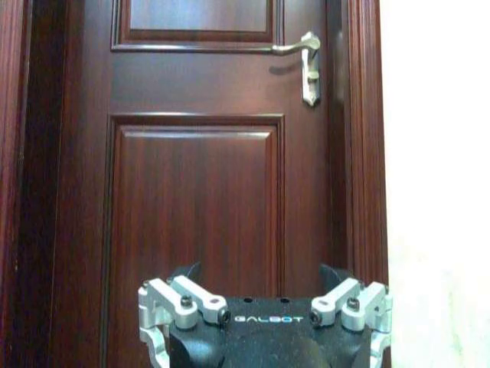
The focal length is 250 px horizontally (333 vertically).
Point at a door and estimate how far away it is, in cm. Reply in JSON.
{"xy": [191, 191], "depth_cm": 62.5}
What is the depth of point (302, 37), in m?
0.658
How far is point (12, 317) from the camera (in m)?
0.501
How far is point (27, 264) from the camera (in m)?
0.531
